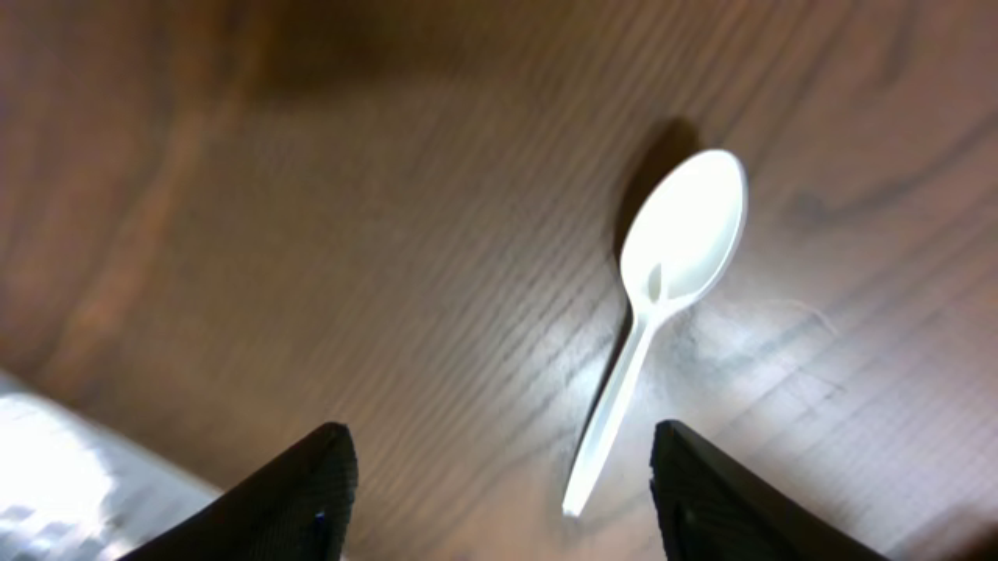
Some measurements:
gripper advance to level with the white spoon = 0.10 metres.
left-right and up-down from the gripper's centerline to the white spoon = 0.07 metres right, then 0.01 metres up.
